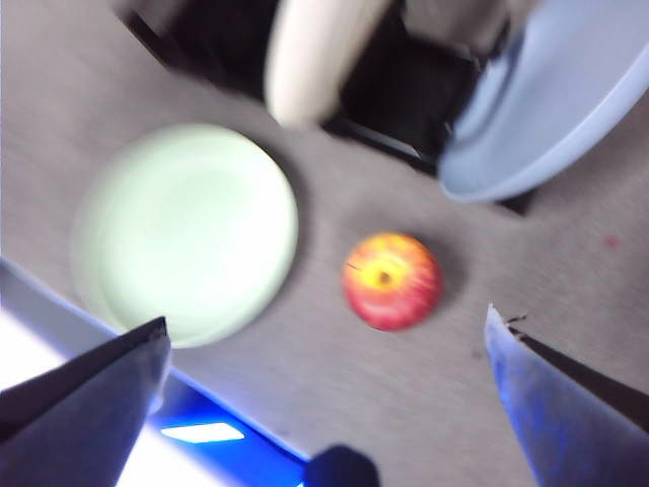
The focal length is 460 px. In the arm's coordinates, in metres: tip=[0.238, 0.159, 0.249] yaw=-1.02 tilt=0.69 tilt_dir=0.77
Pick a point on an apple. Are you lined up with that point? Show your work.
Apple: at (392, 281)
Spot straight below the gripper: (384, 365)
Error right in the image ≈ 0.011 m
Error up in the image ≈ 0.054 m
Image right, in the arm's axes = (cos(yaw), sin(yaw)) = (cos(-1.02), sin(-1.02)) = (0.523, -0.852)
Image up, in the arm's axes = (-sin(yaw), cos(yaw)) = (0.852, 0.523)
Move = error right * image right + error up * image up = 0.011 * (0.523, -0.852) + 0.054 * (0.852, 0.523) = (0.052, 0.019) m
Target = tip + move = (0.238, 0.159) + (0.052, 0.019) = (0.290, 0.178) m
Length of the move = sqrt(0.052^2 + 0.019^2) = 0.055 m
Lined up (within 0.02 m)? 0.055 >= 0.02, so no
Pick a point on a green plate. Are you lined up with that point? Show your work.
Green plate: at (188, 233)
Spot straight below the gripper: (384, 365)
Error right in the image ≈ -0.178 m
Error up in the image ≈ 0.117 m
Image right, in the arm's axes = (cos(yaw), sin(yaw)) = (cos(-1.02), sin(-1.02)) = (0.523, -0.852)
Image up, in the arm's axes = (-sin(yaw), cos(yaw)) = (0.852, 0.523)
Move = error right * image right + error up * image up = -0.178 * (0.523, -0.852) + 0.117 * (0.852, 0.523) = (0.007, 0.213) m
Target = tip + move = (0.238, 0.159) + (0.007, 0.213) = (0.245, 0.372) m
Length of the move = sqrt(0.007^2 + 0.213^2) = 0.213 m
Lined up (within 0.02 m)? 0.213 >= 0.02, so no
